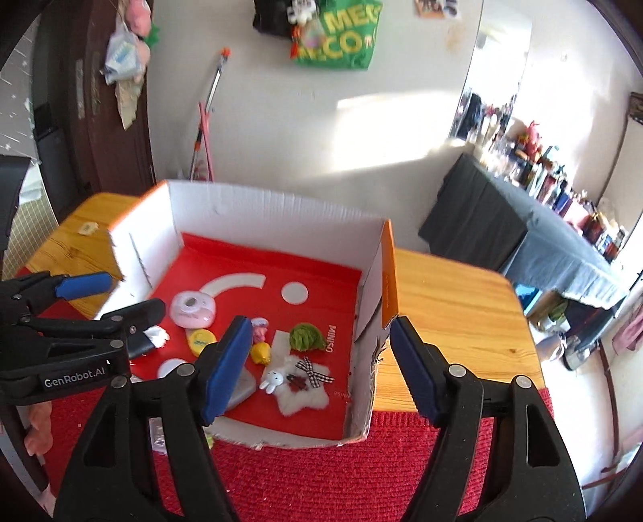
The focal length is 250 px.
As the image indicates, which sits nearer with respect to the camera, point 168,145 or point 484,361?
point 484,361

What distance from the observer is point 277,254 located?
0.993ft

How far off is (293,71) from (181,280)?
1.00 meters

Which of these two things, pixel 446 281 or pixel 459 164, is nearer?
pixel 446 281

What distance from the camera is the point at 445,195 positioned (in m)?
1.10

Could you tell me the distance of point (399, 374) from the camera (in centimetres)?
24.1

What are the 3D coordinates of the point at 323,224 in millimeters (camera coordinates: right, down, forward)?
(4, -39, 266)

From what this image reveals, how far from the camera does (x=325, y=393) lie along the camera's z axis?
200 mm

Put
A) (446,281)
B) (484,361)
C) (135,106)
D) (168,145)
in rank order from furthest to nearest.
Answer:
(168,145), (135,106), (446,281), (484,361)

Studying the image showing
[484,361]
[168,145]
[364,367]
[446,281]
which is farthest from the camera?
[168,145]

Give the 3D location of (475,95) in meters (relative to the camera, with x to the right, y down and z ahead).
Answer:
(0.684, -0.724, 0.746)

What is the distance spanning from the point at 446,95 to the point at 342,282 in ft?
3.34

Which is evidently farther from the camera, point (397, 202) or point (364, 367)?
point (397, 202)

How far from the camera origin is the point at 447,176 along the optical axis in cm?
106.6

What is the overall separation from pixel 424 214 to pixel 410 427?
120.2 cm

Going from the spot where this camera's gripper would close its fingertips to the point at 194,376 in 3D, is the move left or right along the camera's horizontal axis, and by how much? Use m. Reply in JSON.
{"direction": "left", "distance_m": 0.042}

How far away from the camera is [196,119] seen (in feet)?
3.24

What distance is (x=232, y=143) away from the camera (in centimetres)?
108.6

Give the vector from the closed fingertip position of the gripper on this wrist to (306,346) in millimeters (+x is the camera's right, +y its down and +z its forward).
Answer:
(-13, 47, 104)

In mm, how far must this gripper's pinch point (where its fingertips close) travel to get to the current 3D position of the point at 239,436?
112

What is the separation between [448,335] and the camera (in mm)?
285

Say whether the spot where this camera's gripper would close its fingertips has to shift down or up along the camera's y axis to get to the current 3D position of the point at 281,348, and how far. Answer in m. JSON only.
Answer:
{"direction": "down", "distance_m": 0.053}

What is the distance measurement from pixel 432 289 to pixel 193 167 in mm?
1263

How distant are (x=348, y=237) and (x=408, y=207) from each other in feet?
3.48

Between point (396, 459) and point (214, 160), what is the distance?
1364mm

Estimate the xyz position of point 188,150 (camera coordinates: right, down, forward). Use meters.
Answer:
(-0.699, -0.592, 1.104)

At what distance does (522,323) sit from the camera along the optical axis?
1.032 ft
